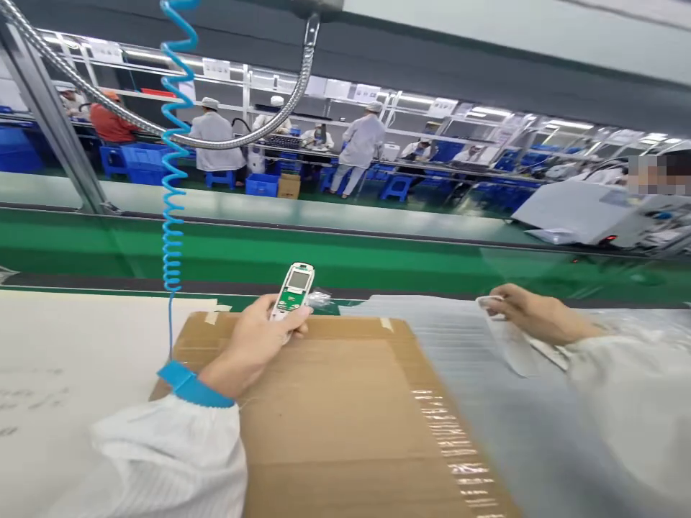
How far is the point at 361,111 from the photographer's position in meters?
3.211

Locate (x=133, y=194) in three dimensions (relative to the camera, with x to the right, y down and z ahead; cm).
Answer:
(-151.2, -62.4, 130.6)

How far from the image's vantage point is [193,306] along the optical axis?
0.324m

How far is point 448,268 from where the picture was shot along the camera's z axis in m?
1.491

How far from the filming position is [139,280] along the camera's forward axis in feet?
1.885

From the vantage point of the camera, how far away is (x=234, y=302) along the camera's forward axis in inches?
14.12

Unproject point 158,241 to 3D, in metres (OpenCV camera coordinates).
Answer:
(-0.656, -0.080, 0.666)

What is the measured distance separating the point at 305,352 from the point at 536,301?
1.088ft

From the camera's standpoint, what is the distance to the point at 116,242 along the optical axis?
1.933 ft

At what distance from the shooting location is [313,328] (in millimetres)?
357

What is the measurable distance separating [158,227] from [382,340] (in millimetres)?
789

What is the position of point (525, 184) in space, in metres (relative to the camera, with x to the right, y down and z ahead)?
(4.346, -2.488, 6.786)

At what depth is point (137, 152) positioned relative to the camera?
241.3 cm

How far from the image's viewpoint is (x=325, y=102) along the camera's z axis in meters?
3.229
